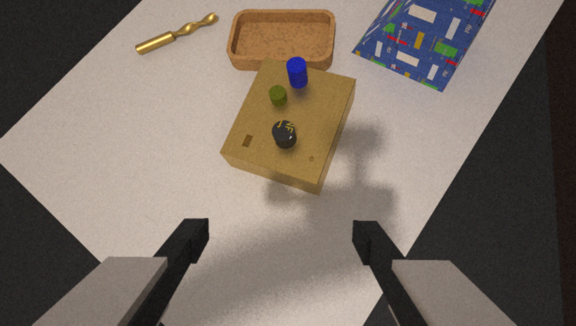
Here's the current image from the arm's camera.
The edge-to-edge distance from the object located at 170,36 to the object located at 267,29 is 0.03 meters.
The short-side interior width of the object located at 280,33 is 0.06 meters.
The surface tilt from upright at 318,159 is 90 degrees.
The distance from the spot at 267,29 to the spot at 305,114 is 0.15 meters.
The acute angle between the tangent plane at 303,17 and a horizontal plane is 90 degrees.
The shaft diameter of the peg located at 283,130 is 0.02 meters.
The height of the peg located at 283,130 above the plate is 0.02 meters.
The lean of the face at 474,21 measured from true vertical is 0 degrees.
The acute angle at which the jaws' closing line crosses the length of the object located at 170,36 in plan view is 24 degrees.
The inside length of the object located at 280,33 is 0.11 meters.
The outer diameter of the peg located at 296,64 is 0.02 meters.
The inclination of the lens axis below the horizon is 68 degrees.
